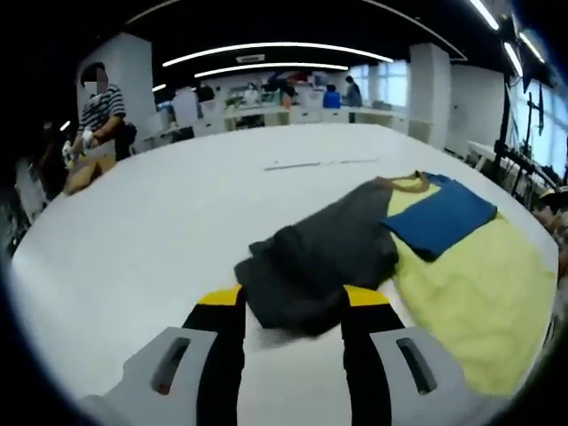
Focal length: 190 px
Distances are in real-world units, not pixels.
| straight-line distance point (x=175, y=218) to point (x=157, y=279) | 0.122 meters |
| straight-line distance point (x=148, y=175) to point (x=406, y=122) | 3.373 meters |
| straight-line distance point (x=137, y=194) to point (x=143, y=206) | 0.099 meters |
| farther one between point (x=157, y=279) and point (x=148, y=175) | point (x=148, y=175) |
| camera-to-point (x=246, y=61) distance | 4.357 meters |
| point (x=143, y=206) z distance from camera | 0.299 meters |
